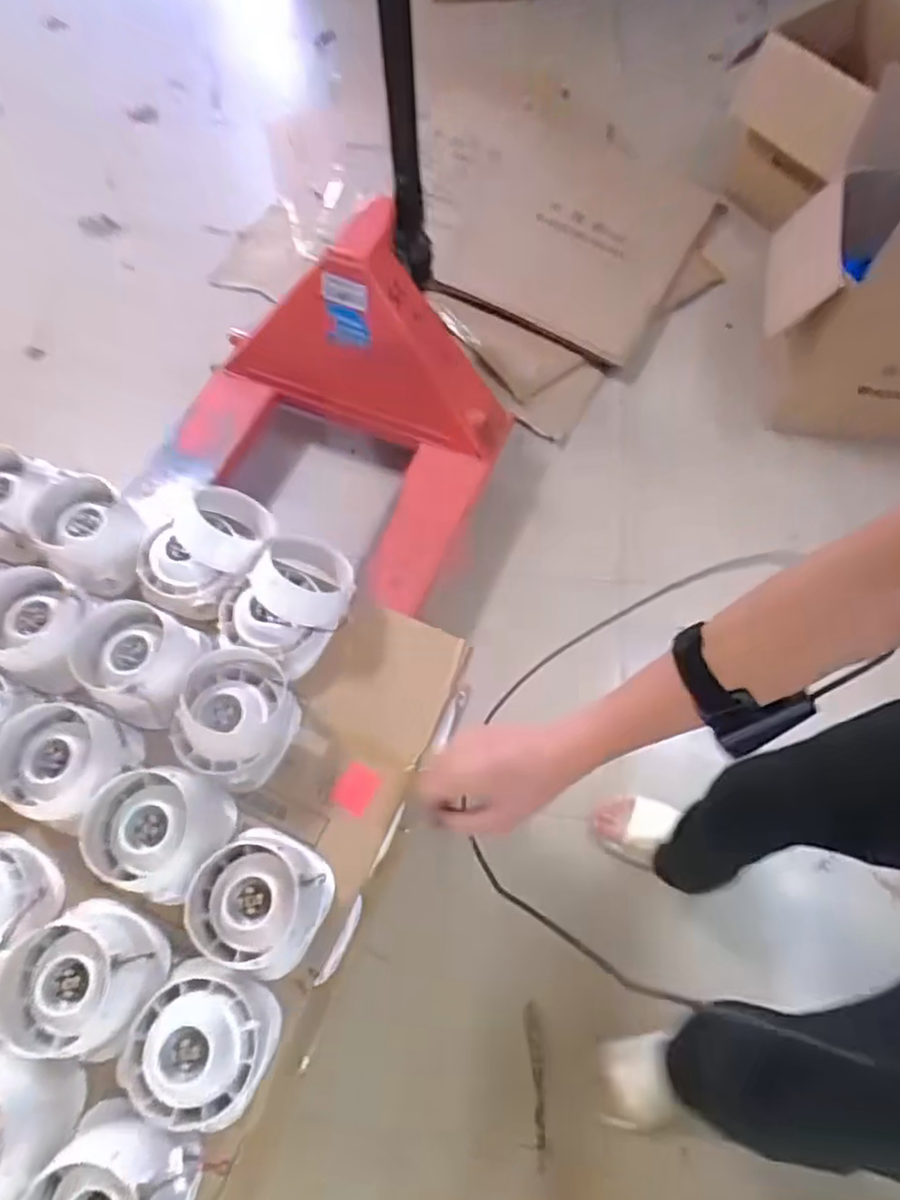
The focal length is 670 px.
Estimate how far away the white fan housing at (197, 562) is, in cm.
89.9
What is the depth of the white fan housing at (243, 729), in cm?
81.0
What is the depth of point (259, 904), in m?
0.682
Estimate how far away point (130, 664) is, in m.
0.784
